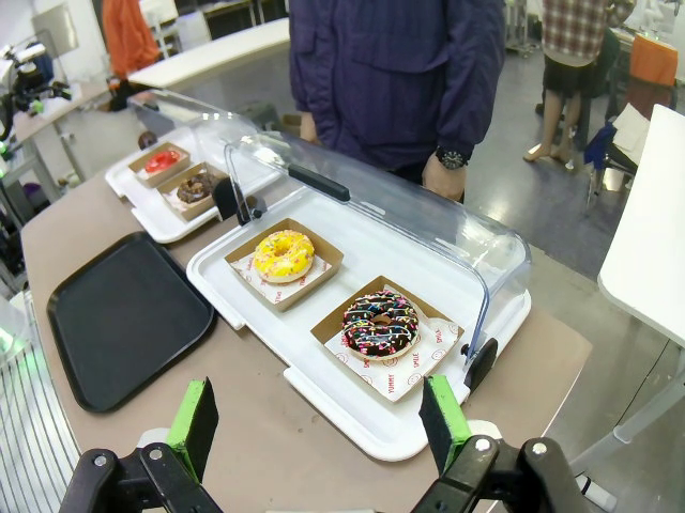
1. Could you estimate how far the spot at 577,133 is from the camera?
(A) 2.30 m
(B) 3.66 m
(C) 0.91 m
(D) 1.44 m
A
2. What's farther from the viewpoint: the spot at 160,273 or the spot at 595,425?
(A) the spot at 595,425
(B) the spot at 160,273
A
3. Need depth of the spot at 128,41 from the camera.
(A) 3.19 m
(B) 1.05 m
(C) 1.83 m
(D) 0.60 m
C
4. Is the spot at 533,73 more than 6.5 m from where the picture was taken?
(A) No
(B) Yes
A
5. How far from the camera would you say the spot at 346,386 is?
(A) 0.95 m
(B) 0.44 m
B
6. Let me know the depth of the spot at 39,162.
(A) 0.64 m
(B) 1.22 m
B
